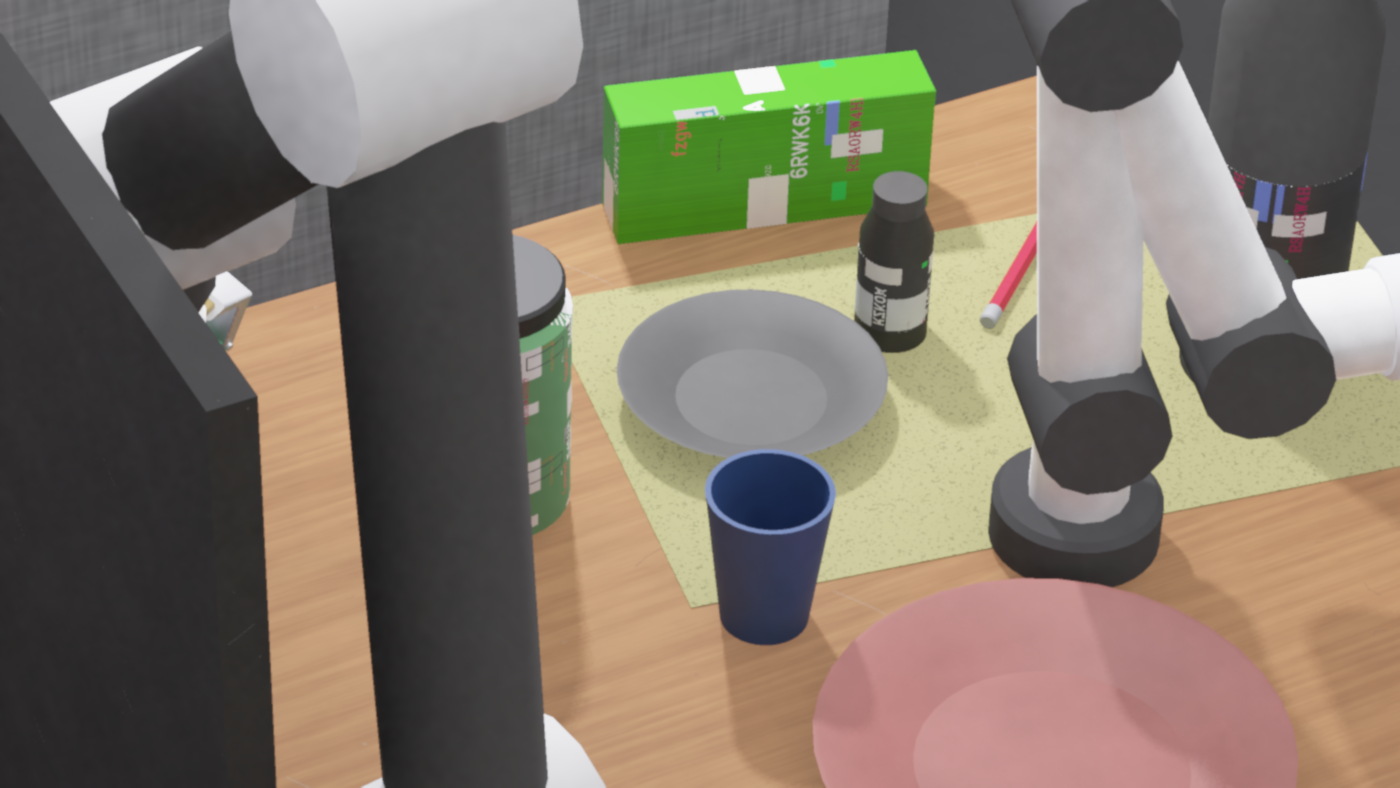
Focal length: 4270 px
the depth at the plate @ (752, 373)? Roughly is fine.
2.4 metres
Give me the depth of the surface at (883, 177). Roughly is fine.
2.4 metres
What's the depth to the box @ (761, 144)? Roughly is fine.
2.5 metres
What's the depth to the cup @ (767, 541)? Roughly is fine.
2.2 metres
How far from the camera would you say the pencil @ (1010, 281) is? Roughly is fine.
2.5 metres
Estimate depth: the surface at (1058, 506). Roughly is fine.
2.3 metres
The surface at (830, 565) — depth? Roughly is fine.
2.3 metres
